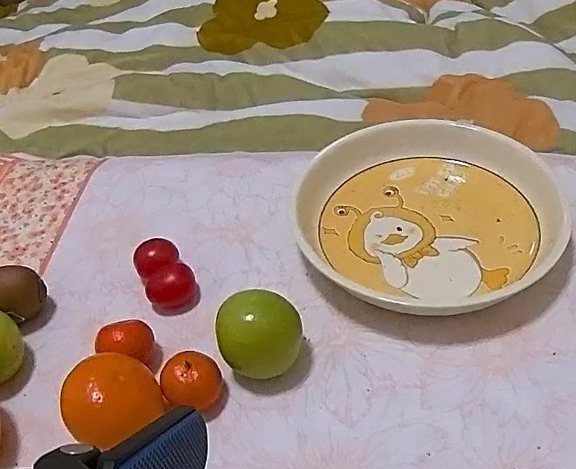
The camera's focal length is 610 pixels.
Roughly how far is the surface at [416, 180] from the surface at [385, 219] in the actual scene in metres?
0.051
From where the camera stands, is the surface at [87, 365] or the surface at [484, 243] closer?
surface at [87, 365]
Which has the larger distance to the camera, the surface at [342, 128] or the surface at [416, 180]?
surface at [342, 128]
